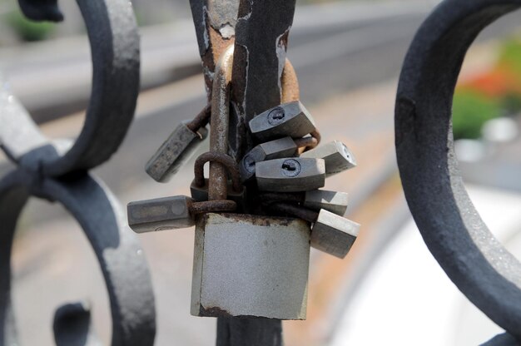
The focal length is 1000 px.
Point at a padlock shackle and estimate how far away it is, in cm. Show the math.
Location: (220, 127)
Edges: (217, 199), (232, 44)
Apparent size = sqrt((232 - 217)^2 + (199 - 44)^2) = 156 px
Real size: about 7.0 cm
Depth = focal length * real size / apparent size = 1000 * 7.0 / 156 = 44.9 cm
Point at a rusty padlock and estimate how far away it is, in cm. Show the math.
Location: (246, 243)
Edges: (224, 53), (259, 315)
Apparent size = sqrt((259 - 224)^2 + (315 - 53)^2) = 264 px
Real size: about 11.5 cm
Depth = focal length * real size / apparent size = 1000 * 11.5 / 264 = 43.6 cm
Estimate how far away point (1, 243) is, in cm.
62.6
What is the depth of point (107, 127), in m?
0.517
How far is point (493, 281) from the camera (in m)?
0.393
